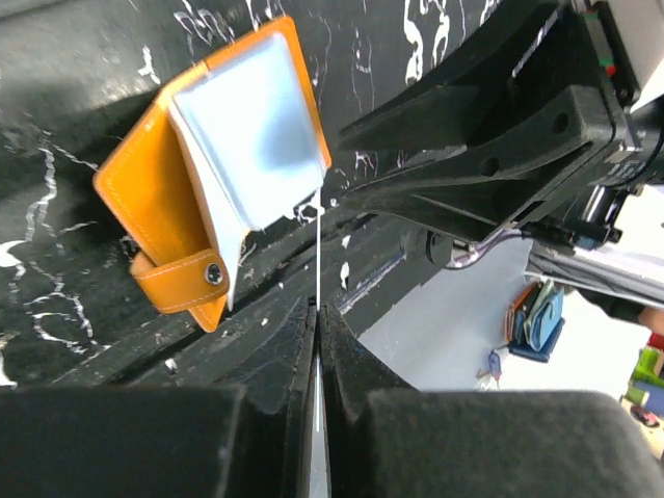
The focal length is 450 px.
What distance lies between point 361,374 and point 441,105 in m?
0.180

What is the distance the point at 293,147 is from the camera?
266mm

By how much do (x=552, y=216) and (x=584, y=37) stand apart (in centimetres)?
29.5

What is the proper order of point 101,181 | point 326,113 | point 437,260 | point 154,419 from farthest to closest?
point 437,260 > point 326,113 > point 101,181 > point 154,419

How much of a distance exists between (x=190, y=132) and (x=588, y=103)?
177 millimetres

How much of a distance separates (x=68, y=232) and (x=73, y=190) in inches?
0.80

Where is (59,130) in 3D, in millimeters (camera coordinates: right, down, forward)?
(-118, -51, 191)

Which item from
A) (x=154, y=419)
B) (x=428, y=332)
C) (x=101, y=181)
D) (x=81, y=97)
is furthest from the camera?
(x=428, y=332)

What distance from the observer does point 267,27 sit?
9.71 inches

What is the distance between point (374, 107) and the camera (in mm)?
345

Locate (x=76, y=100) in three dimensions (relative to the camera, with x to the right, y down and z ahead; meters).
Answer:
(-0.111, -0.065, 0.192)

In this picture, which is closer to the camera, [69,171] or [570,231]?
[69,171]

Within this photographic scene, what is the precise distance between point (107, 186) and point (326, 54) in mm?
177

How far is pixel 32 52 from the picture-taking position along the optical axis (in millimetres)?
175

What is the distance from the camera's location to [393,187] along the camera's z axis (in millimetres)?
220

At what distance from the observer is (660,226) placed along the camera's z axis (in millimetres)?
406

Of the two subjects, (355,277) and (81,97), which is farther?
(355,277)

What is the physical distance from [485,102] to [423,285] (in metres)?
0.312

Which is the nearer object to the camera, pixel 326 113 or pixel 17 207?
pixel 17 207

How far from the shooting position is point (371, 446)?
0.105 feet

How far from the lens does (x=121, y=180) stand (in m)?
0.178

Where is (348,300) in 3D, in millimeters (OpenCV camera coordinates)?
(15, 47, 410)

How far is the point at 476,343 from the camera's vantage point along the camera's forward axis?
0.747m
